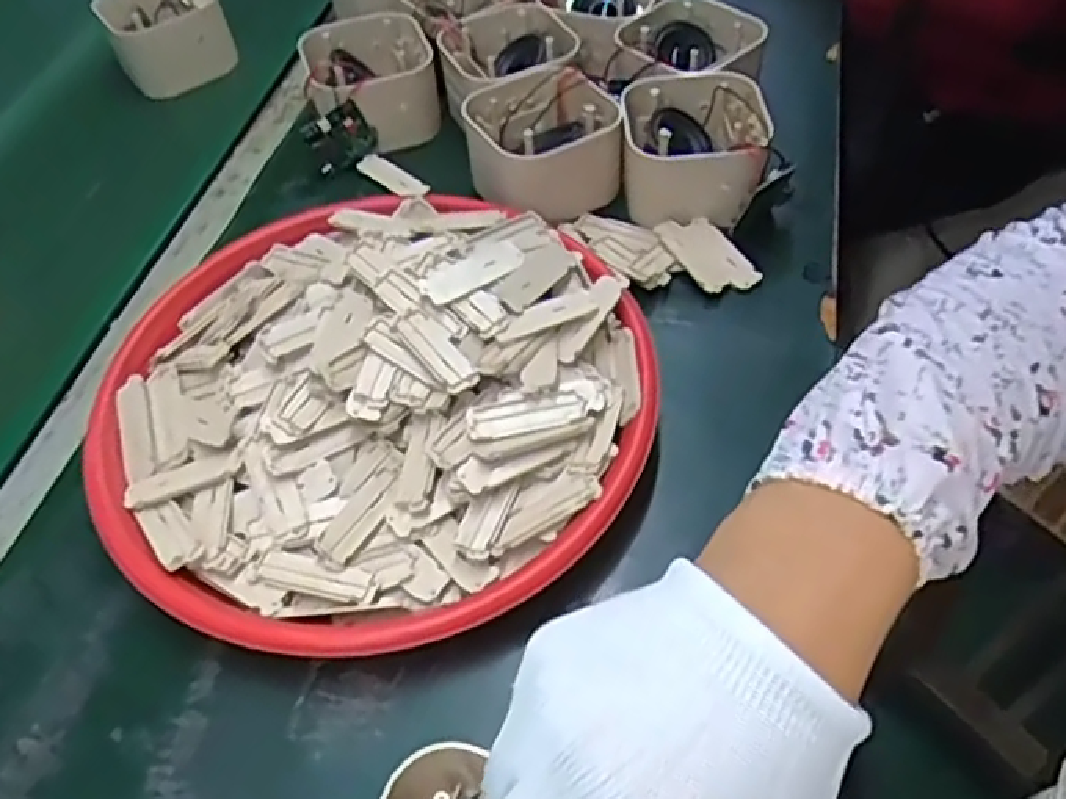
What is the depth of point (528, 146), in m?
0.558
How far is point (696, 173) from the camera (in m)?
0.538
